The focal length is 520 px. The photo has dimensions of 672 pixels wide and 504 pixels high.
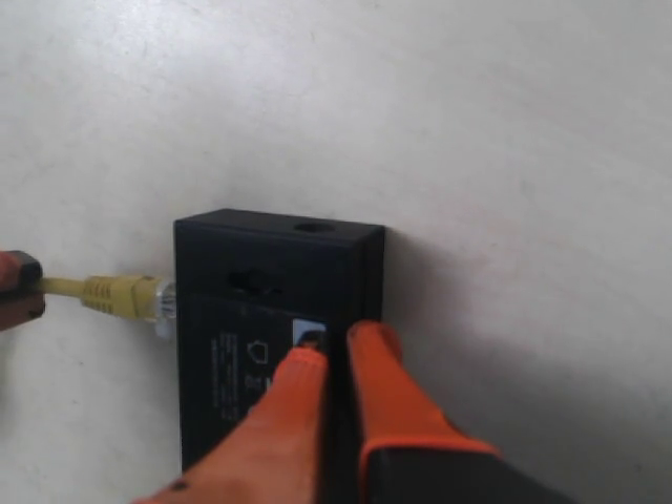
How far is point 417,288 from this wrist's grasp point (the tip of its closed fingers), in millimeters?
30

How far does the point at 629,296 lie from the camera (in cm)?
11.3

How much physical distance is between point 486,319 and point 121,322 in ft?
0.402

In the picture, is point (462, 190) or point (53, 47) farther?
point (53, 47)

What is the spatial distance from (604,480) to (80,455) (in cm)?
18.2

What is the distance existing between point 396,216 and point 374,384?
0.052 m

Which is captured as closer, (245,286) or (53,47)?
(245,286)

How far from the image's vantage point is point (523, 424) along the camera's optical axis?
0.420ft

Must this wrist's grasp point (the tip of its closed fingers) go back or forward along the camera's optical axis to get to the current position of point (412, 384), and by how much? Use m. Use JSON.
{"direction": "back", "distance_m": 0.029}

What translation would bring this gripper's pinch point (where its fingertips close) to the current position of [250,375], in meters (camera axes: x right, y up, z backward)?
(-0.022, -0.001, -0.008)

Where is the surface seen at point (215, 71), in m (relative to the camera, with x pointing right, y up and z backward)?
(-0.033, 0.045, -0.145)

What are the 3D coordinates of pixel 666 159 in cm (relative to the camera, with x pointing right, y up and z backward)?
(6.7, 1.5, -10.6)

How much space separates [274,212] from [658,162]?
0.092 metres

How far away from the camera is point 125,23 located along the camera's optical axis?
155mm

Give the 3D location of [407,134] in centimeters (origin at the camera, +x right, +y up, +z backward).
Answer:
(1.8, 2.4, -12.6)

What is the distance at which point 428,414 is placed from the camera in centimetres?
8.1

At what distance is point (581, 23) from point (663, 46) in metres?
0.016

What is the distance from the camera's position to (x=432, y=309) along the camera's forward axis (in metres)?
0.132

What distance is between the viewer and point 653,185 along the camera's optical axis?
0.108 metres

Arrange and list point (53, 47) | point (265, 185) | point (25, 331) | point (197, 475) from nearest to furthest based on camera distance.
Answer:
point (197, 475) → point (265, 185) → point (53, 47) → point (25, 331)

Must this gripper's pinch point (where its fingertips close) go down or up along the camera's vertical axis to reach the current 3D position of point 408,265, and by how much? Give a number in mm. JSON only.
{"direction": "up", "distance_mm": 25}

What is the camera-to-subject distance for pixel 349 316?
11.4 cm

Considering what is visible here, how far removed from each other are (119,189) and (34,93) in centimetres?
4.7

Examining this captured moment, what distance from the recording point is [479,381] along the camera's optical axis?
13.1cm

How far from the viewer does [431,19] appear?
4.71 inches

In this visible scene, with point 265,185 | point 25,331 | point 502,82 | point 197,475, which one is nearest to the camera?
point 197,475
